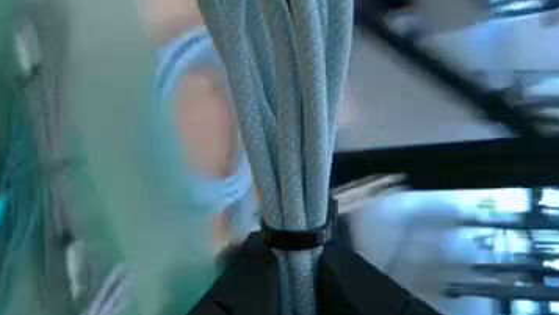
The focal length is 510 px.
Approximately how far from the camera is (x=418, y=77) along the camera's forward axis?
0.453 m

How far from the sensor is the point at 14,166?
0.249 m

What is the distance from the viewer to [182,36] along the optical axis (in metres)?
0.392

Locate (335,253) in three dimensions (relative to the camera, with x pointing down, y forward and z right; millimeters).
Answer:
(18, 94, 10)

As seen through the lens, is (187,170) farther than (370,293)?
Yes

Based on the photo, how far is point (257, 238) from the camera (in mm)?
101

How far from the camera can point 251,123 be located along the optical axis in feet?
0.311

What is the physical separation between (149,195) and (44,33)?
0.126m

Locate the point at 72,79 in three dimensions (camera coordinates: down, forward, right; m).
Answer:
(-0.047, 0.297, -0.125)

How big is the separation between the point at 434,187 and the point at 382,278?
0.403 m

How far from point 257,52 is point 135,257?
0.269m

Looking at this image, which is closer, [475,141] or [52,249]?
[52,249]

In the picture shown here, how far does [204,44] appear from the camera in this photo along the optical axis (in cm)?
40.0

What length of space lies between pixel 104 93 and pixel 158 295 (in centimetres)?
14.4

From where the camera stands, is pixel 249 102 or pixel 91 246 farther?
pixel 91 246

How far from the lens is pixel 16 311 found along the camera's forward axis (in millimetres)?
246

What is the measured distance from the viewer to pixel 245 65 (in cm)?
9.4

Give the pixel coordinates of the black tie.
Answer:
(295, 238)
